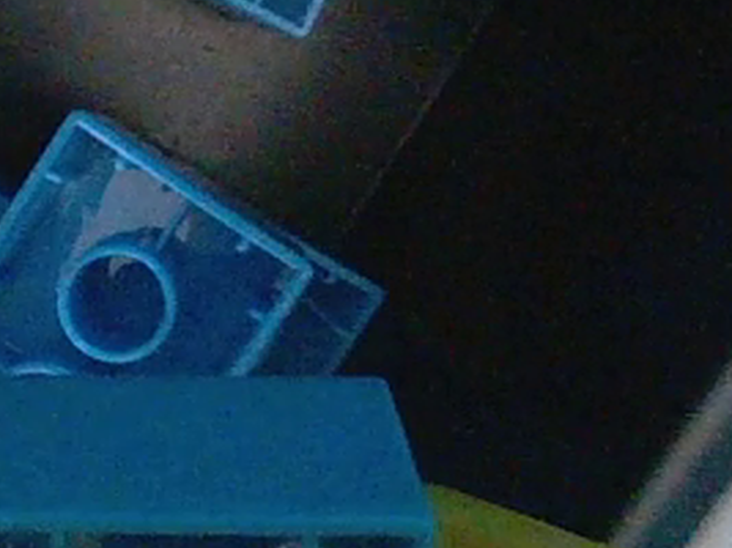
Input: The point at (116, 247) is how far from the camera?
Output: 4.5 inches.
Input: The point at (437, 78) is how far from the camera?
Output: 6.5 inches.
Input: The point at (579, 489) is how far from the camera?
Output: 4.3 inches.
